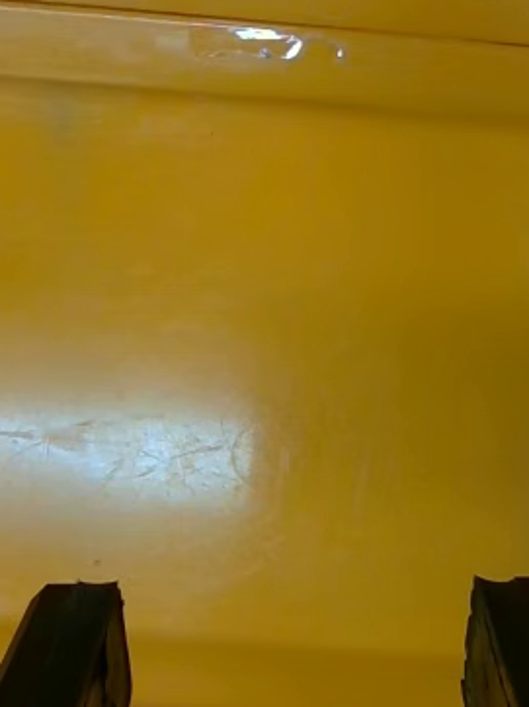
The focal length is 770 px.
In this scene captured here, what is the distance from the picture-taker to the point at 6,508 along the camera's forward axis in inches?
11.73

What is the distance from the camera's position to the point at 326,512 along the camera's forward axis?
0.288m

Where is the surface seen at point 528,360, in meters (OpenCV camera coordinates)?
(0.087, 0.002, 0.251)

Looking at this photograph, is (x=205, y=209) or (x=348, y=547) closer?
(x=205, y=209)

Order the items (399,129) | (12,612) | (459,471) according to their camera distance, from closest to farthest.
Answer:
(399,129) < (459,471) < (12,612)

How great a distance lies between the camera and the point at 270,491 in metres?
0.285

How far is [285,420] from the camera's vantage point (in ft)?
0.884

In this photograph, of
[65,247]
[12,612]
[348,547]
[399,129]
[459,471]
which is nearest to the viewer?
[399,129]

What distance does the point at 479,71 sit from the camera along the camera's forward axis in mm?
146

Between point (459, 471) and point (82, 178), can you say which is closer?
point (82, 178)

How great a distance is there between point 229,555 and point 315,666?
0.066m

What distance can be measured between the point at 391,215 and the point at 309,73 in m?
0.087

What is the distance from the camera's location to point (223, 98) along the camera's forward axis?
21.5 centimetres

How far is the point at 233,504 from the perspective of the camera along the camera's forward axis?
0.289m

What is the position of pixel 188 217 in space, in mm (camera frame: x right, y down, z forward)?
(-23, -42, 234)

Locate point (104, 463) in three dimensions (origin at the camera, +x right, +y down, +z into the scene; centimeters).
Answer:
(-5.7, 3.8, 28.4)

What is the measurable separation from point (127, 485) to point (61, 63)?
0.173 meters

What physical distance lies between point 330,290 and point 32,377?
0.349 ft

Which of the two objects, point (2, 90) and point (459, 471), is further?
point (459, 471)

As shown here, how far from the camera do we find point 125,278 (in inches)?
9.70

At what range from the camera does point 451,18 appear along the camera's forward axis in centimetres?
14.1

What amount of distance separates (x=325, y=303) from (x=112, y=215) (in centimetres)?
7.2

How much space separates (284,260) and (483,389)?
0.265 ft
